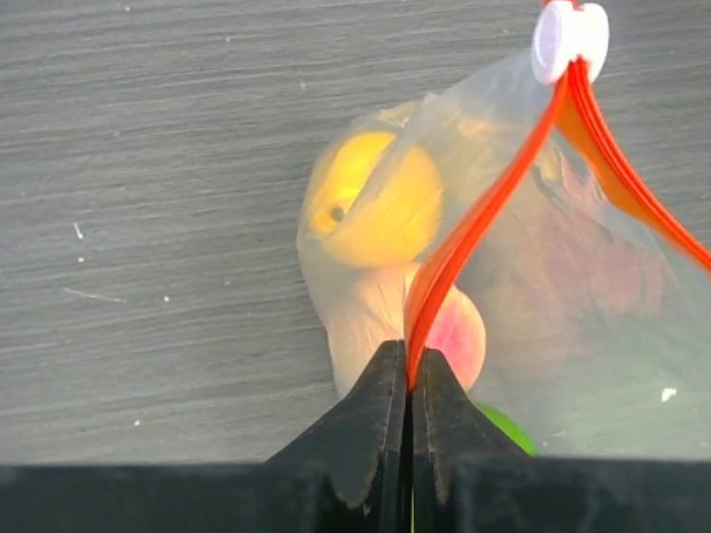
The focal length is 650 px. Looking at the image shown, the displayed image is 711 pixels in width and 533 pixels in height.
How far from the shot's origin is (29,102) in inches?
16.36

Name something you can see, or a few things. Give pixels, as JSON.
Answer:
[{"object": "white slider", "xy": [568, 40]}, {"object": "red-orange zipper strip", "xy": [474, 231]}]

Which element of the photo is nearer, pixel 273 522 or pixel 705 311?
pixel 273 522

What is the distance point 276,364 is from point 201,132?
150mm

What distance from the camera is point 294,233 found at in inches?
15.74

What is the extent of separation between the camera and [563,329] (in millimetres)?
396

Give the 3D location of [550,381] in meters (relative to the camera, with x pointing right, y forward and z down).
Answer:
(0.121, 0.392, 0.071)

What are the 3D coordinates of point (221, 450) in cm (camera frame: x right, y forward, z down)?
(-7.6, 37.9, 10.6)

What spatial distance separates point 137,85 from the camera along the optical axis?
0.417 metres

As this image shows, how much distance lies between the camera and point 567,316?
397mm

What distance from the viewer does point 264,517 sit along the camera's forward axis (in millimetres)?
34

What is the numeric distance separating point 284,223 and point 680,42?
287mm

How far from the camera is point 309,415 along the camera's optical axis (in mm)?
381

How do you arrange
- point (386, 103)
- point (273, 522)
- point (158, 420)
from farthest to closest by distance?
point (386, 103) > point (158, 420) > point (273, 522)

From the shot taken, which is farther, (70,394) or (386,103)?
(386,103)

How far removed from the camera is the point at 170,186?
1.331 feet

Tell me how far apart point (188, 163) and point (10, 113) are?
112 mm

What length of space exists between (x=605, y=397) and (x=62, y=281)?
334 millimetres
